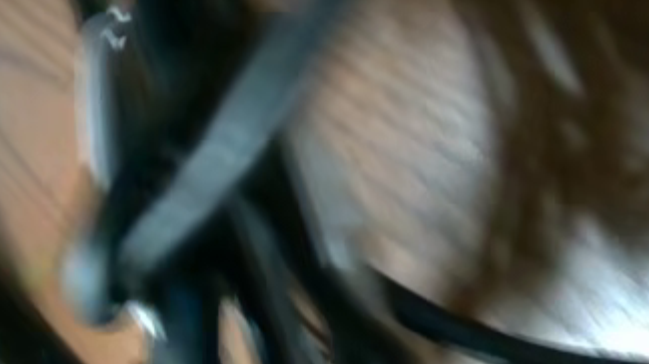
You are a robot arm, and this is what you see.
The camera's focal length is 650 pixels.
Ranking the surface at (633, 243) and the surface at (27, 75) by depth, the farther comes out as the surface at (27, 75).
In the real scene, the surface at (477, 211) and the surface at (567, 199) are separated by 0.017m, point to point.
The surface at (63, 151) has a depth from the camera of 0.235m.
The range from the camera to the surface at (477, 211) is 0.115m.
